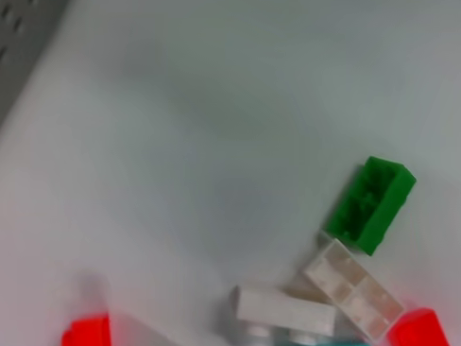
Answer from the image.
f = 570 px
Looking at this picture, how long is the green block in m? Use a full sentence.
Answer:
In the real world, the longest dimension of the green block is about 0.032 m.
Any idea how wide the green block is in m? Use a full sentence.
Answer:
Side to side, the width of the green block is about 0.020 m.
